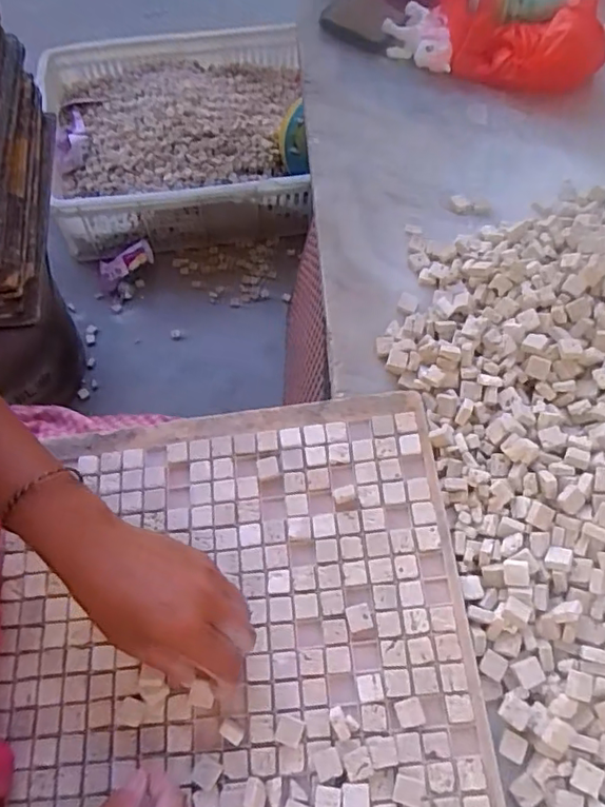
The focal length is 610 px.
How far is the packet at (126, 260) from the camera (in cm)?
109.9
